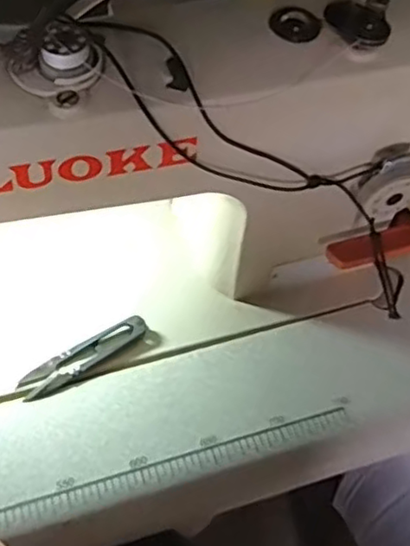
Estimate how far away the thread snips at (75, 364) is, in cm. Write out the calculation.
Edges: (17, 389), (145, 321)
True span ~ 10.7 cm
Span in pixels = sqrt((145 - 17)**2 + (389 - 321)**2) = 145 px
Focal length ~ 660 px
Depth = focal length * true span / span in pixels = 660 * 10.7 / 145 = 48.7 cm
